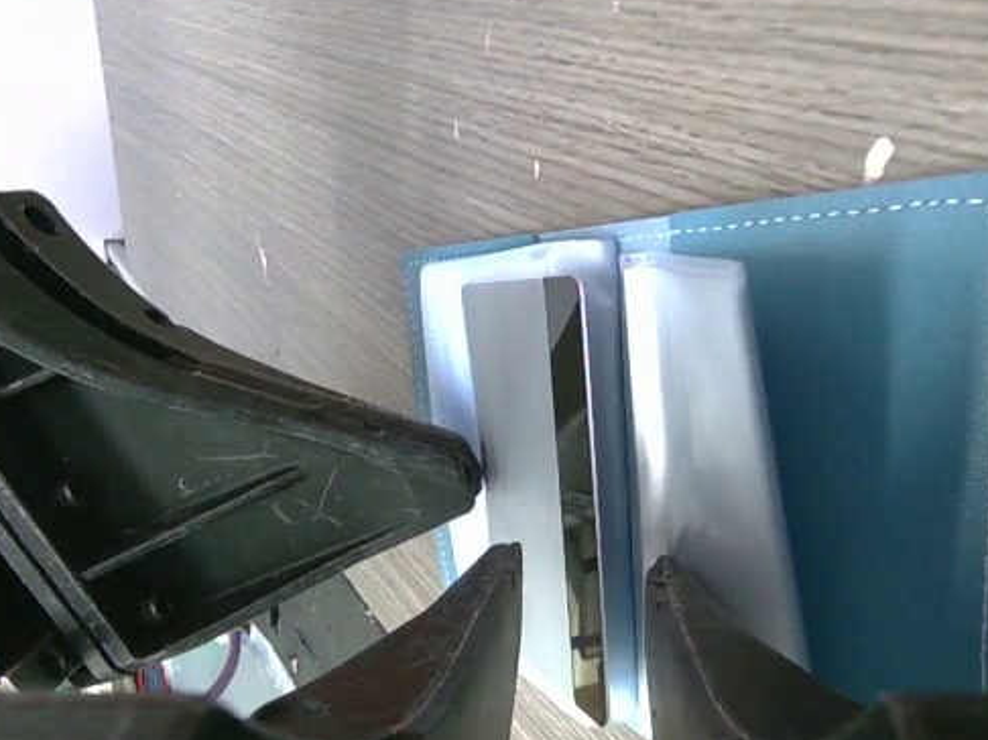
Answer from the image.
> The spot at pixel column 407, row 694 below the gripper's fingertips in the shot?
Yes
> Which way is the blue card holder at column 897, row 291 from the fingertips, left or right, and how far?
Right 4.2 centimeters
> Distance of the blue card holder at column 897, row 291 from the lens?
Approximately 10.2 centimeters
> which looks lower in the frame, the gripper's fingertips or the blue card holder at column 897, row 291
The gripper's fingertips
